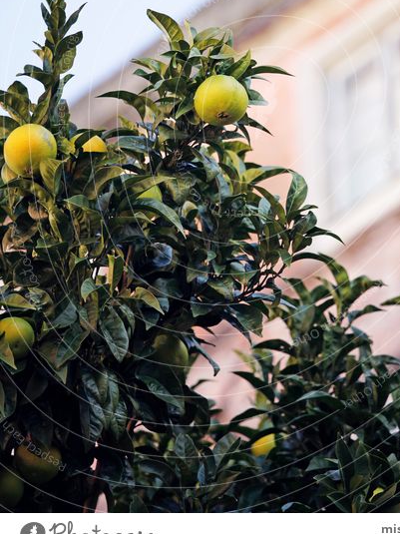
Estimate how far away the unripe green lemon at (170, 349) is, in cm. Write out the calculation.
Endpoints: (153, 351), (188, 351)
Physical size ≈ 8.3 cm
Apparent size = 188 − 153 = 35 px
Focal length ≈ 1050 px
Depth = focal length × physical size ÷ apparent size = 1050 × 8.3 ÷ 35 = 249.0 cm
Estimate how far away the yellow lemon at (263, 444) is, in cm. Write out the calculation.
Endpoints: (275, 434), (253, 455)
Physical size ≈ 8.7 cm
Apparent size = √((275 − 253)² + (455 − 434)²) = 30 px
Depth = focal length × physical size ÷ apparent size = 1050 × 8.7 ÷ 30 = 304.5 cm
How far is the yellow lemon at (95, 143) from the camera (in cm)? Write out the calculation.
Endpoints: (81, 146), (106, 146)
Physical size ≈ 6.0 cm
Apparent size = 106 − 81 = 25 px
Depth = focal length × physical size ÷ apparent size = 1050 × 6.0 ÷ 25 = 252.0 cm
